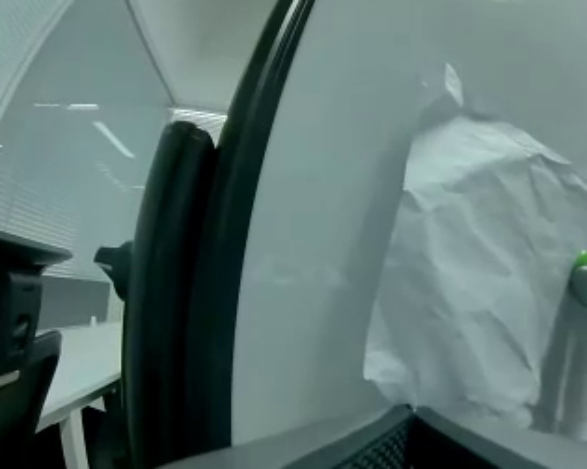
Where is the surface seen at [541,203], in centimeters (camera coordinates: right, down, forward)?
(14.8, -2.5, 12.8)

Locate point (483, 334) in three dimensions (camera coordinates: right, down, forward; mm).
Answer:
(88, 48, 107)

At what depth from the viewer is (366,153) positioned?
13.0 centimetres

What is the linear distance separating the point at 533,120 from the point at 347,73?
13.9 cm

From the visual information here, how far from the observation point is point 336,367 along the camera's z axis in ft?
0.36

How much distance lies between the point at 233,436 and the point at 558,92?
1.062 ft

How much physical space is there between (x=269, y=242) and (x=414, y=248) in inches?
2.39

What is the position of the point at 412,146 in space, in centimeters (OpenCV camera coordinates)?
(5.5, -4.5, 12.7)

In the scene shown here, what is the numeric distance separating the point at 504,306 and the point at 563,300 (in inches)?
2.55

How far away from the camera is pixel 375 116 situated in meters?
0.14

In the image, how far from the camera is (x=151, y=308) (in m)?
0.10

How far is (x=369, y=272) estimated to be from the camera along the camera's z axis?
0.12 metres

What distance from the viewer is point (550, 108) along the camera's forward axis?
0.15m

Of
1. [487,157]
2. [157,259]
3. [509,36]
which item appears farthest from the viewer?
[509,36]

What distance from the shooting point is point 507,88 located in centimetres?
15.0

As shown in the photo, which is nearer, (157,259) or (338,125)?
(157,259)

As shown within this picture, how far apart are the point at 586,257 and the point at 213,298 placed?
0.730 ft

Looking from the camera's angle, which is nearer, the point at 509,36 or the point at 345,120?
the point at 345,120

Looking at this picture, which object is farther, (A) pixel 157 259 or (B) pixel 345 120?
(B) pixel 345 120

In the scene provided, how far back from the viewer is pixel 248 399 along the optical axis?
0.11 m

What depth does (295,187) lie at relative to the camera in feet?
0.41

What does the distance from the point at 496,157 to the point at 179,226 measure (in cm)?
16.1

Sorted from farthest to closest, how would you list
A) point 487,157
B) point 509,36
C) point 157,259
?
point 509,36 > point 487,157 > point 157,259
